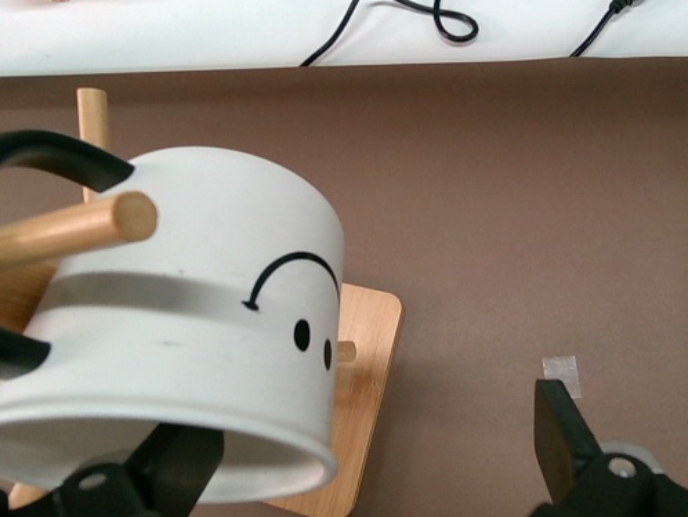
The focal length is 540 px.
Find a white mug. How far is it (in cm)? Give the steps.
Position in the image: (203, 324)
Endpoints: (32, 318), (335, 330)
Size in the image = sqrt((335 - 32)^2 + (330 - 318)^2) = 303 px
Physical size: about 8.0 cm
Distance from the camera = focal length * physical size / size in the image = 540 * 8.0 / 303 = 14.3 cm
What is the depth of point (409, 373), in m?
0.397
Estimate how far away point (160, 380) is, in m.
0.119
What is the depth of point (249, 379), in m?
0.130
